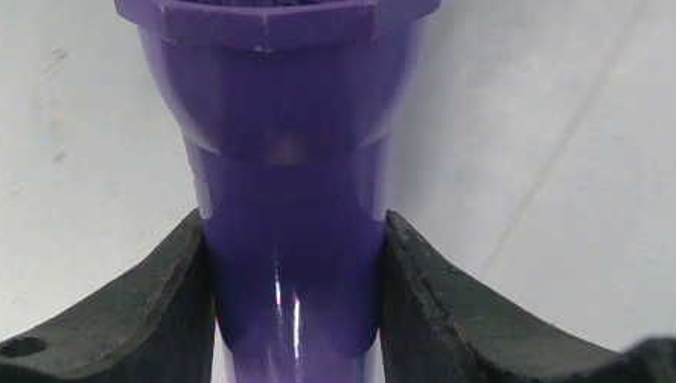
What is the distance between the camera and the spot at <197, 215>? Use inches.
approx. 5.4 in
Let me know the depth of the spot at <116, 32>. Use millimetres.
approx. 165 mm
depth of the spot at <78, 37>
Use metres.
approx. 0.166 m
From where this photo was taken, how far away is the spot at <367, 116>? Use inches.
approx. 3.7 in
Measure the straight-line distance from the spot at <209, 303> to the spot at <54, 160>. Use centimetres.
approx. 9.2 cm
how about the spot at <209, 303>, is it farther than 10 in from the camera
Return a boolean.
false
